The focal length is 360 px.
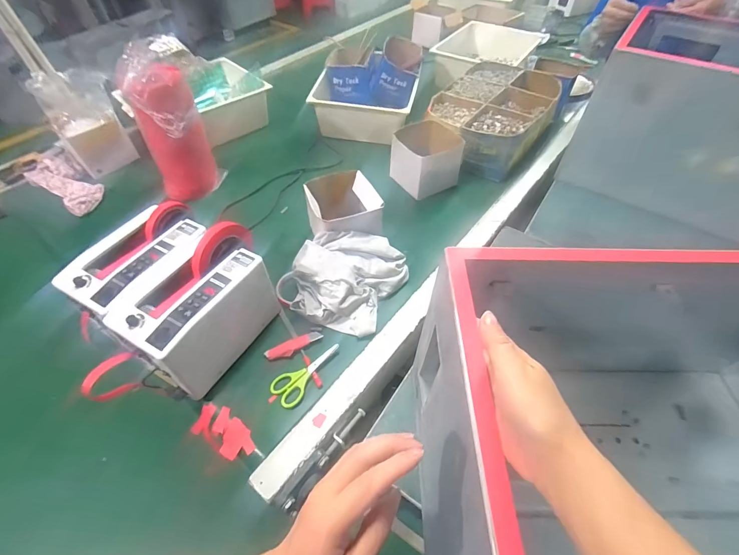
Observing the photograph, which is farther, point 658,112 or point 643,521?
point 658,112

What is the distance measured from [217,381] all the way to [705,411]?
30.58 inches

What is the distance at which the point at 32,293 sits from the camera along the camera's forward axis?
1757mm

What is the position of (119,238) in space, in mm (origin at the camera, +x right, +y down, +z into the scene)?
(-436, -69, 633)

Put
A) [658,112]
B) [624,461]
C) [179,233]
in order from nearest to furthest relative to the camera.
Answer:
1. [624,461]
2. [179,233]
3. [658,112]

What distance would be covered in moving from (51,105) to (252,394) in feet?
2.994

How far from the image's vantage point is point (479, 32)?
54.27 inches

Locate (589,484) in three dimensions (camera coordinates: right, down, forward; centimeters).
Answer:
(12.3, 11.6, 20.3)

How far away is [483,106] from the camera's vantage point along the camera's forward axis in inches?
36.27

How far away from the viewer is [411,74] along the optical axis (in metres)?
1.062

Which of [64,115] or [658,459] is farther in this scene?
[64,115]

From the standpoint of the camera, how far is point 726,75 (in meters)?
0.644

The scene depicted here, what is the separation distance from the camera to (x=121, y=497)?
1335 mm

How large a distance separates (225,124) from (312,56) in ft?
2.167

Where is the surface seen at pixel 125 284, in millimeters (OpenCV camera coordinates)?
(-378, 11, 562)

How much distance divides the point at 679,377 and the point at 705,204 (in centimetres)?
42.2

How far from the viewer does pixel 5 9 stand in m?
0.835

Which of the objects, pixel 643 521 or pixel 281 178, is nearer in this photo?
pixel 643 521

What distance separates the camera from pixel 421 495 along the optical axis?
501 mm

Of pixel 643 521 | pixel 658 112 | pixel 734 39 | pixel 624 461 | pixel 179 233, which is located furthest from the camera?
pixel 734 39

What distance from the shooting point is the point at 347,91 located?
1.107 m

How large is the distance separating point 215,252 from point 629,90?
86.0 cm

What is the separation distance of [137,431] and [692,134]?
1.836 metres
